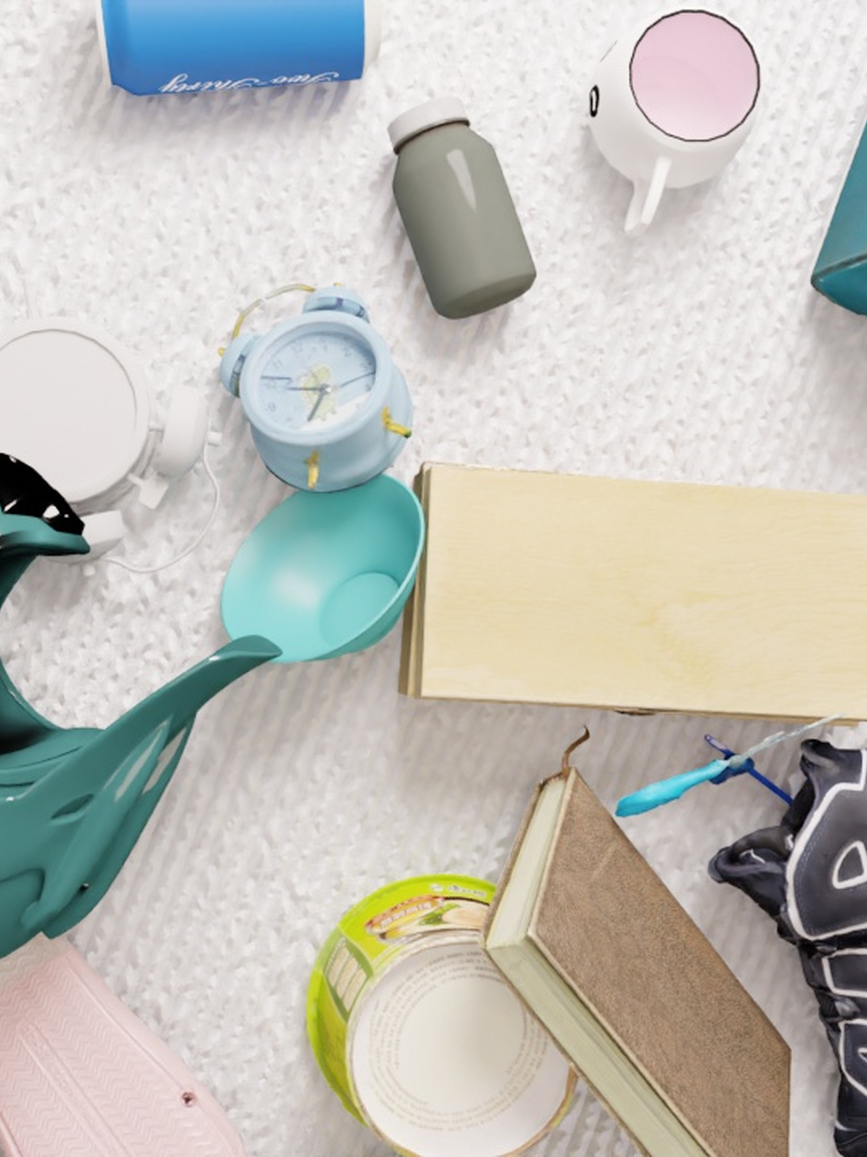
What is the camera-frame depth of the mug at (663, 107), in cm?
79.8
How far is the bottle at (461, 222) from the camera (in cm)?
79.6
